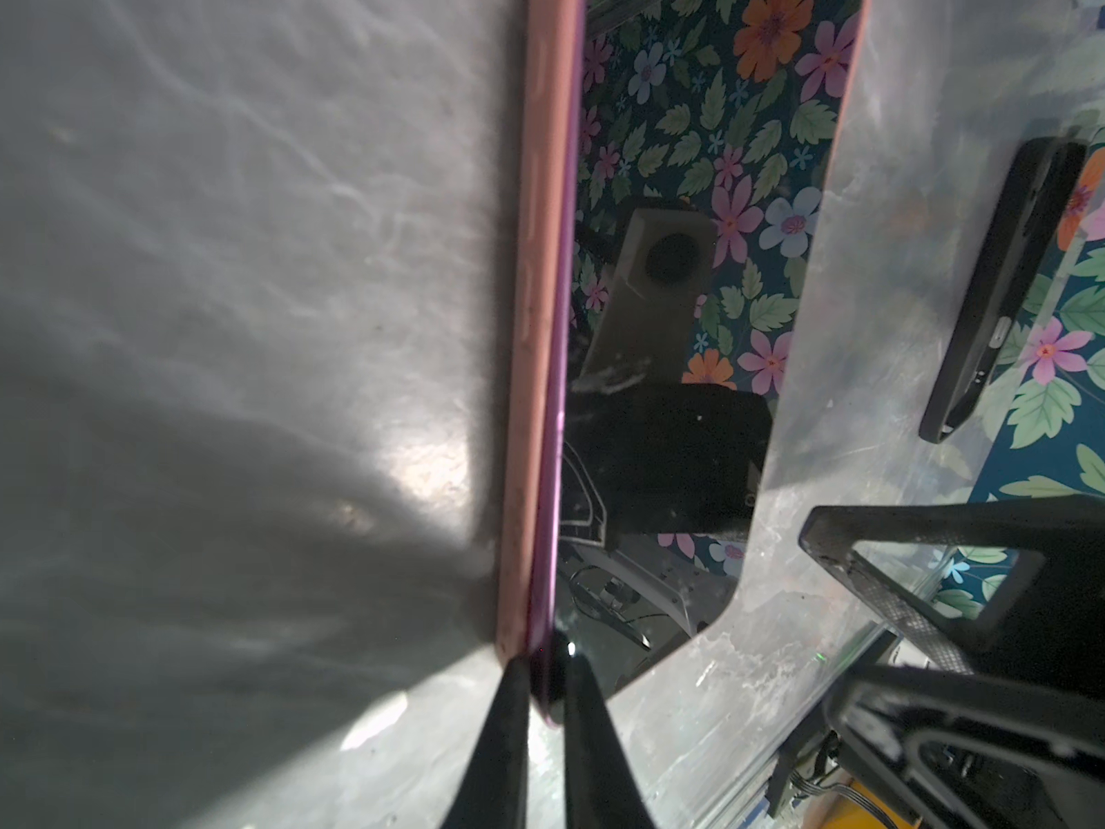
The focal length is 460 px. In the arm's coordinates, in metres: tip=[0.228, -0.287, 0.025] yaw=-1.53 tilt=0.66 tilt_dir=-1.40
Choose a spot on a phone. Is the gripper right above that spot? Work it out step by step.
Phone: at (525, 617)
Spot straight below the gripper: (511, 644)
Error right in the picture ≈ -0.003 m
Error up in the picture ≈ 0.016 m
Picture right, in the arm's axes = (cos(yaw), sin(yaw)) = (cos(-1.53), sin(-1.53)) = (0.041, -0.999)
Picture up, in the arm's axes = (-sin(yaw), cos(yaw)) = (0.999, 0.041)
Move = error right × picture right + error up × picture up = -0.003 × (0.041, -0.999) + 0.016 × (0.999, 0.041) = (0.016, 0.004) m
New position = tip + move = (0.228, -0.287) + (0.016, 0.004) = (0.244, -0.283) m
Distance to move = √(0.016² + 0.004²) = 0.016 m
Lined up (within 0.02 m)? 0.016 < 0.02, so yes
